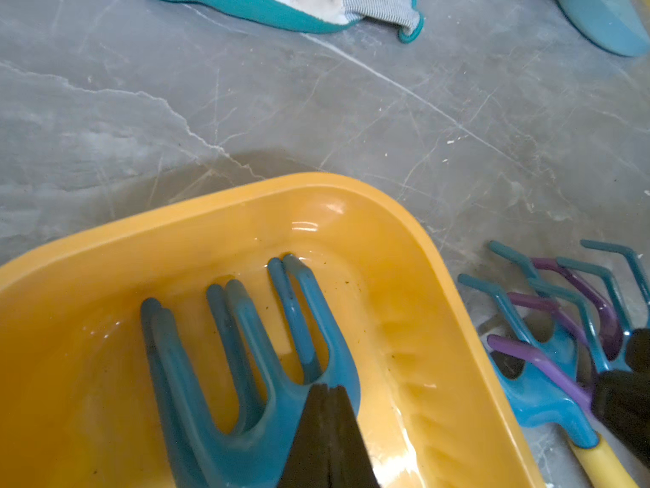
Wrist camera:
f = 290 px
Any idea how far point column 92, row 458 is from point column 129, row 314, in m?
0.055 m
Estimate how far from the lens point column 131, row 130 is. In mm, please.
161 mm
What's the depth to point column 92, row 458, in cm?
12.0 cm
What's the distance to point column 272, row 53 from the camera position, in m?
0.198 m
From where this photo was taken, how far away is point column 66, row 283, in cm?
9.2 cm
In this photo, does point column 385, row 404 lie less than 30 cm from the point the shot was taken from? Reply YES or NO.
YES
